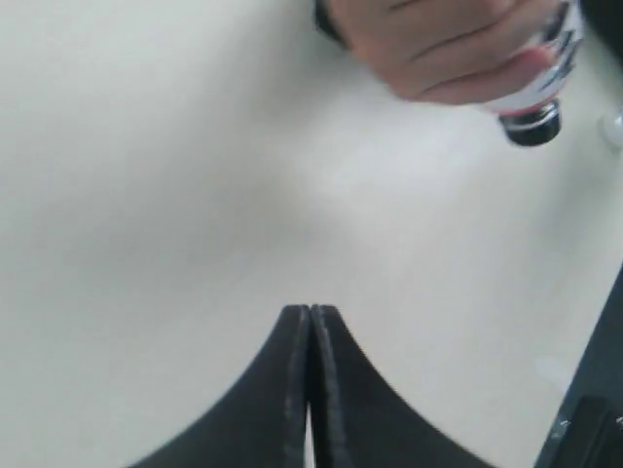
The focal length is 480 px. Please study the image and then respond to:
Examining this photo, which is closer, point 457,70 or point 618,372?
point 457,70

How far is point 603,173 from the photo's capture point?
0.47 meters

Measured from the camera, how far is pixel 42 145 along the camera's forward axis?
0.877 feet

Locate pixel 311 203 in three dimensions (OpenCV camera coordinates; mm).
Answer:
(2, -6, 330)

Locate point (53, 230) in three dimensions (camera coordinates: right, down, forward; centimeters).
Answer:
(-13.9, 1.0, 26.1)

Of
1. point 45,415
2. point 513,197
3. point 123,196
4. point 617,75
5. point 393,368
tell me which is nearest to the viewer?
point 45,415

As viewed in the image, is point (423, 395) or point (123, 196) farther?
point (423, 395)

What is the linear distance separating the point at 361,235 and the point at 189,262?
4.82 inches

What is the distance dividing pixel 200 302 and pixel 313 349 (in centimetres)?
20.2

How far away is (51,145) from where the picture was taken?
10.60 inches

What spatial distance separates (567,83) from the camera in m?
0.47

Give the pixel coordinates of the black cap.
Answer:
(533, 125)

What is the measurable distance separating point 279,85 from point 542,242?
260 mm

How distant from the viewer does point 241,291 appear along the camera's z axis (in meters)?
0.30

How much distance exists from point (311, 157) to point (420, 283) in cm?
12.2

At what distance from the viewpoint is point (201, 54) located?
12.54 inches

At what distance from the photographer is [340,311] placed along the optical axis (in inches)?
12.66

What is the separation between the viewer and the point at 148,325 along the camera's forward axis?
0.27 m
